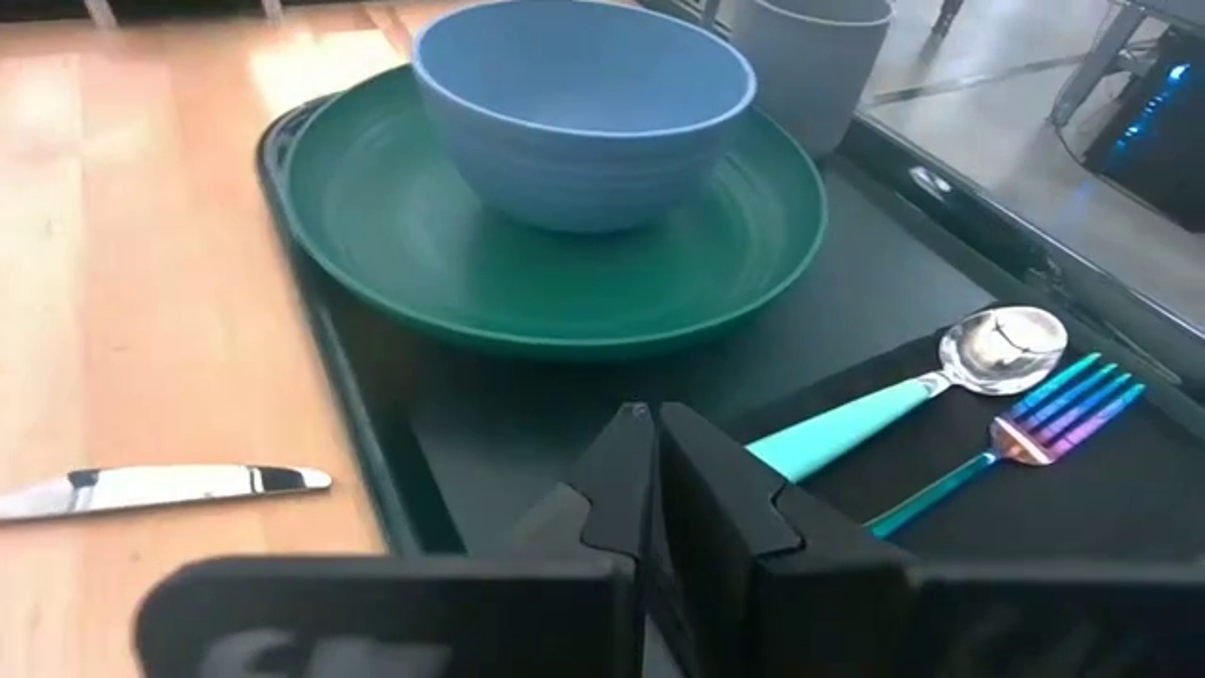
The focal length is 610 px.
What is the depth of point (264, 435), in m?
0.21
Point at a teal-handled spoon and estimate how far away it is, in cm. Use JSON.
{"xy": [885, 403], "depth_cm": 23.5}
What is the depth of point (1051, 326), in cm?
26.5
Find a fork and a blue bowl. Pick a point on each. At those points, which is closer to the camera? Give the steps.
Fork: at (1027, 443), depth ≈ 23.1 cm
Blue bowl: at (586, 102), depth ≈ 33.1 cm
Comparison: 23.1 < 33.1
Closer to the camera: fork
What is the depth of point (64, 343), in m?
0.23
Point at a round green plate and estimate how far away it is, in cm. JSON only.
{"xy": [567, 247], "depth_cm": 28.9}
